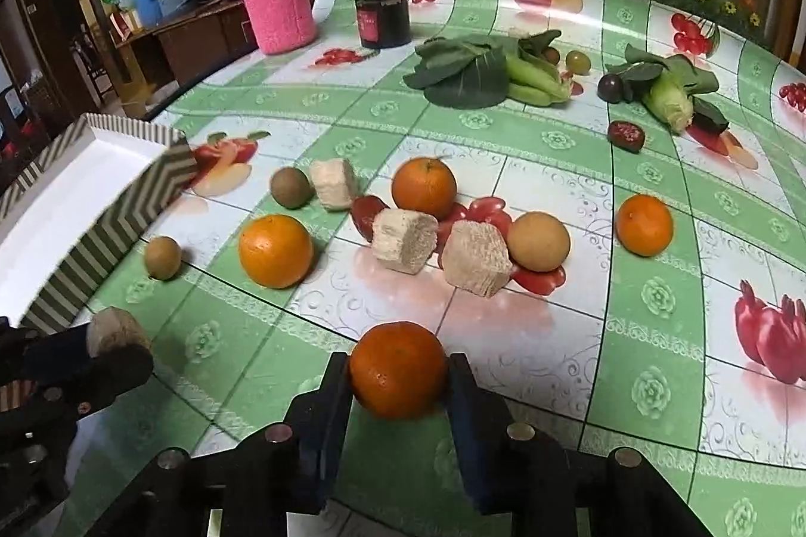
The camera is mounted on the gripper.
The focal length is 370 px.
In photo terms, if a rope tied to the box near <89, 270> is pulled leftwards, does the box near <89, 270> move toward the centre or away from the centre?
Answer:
away from the centre
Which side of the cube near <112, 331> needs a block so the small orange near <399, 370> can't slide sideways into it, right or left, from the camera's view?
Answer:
right
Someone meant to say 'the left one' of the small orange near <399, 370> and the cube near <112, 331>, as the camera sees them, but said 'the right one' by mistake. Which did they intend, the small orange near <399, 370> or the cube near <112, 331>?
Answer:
the cube
